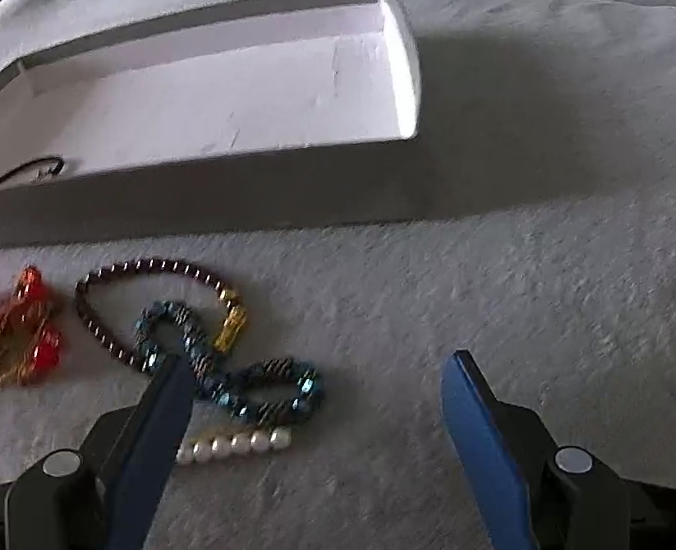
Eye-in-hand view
[request] Which object has the greater depth, point (432, 337) or point (175, 2)? Use a full sentence.
[reply] Checking point (432, 337) against point (175, 2), the farther from the camera turns out to be point (175, 2).
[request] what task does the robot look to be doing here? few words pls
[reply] sorting beaded jewelry, probably into the box
[request] More than 4 inches between the camera and point (254, 140)?
[reply] yes
[request] Determine whether the spot seen at (230, 330) is positioned farther from the camera than point (334, 37).
[reply] no
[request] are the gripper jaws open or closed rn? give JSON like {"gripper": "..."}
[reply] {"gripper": "open"}
[request] I'd like the distance from the camera to the soft grey blanket seen at (607, 277). Use a full sentence.
[reply] As far as I can tell, the soft grey blanket seen at (607, 277) is 6.2 inches from the camera.
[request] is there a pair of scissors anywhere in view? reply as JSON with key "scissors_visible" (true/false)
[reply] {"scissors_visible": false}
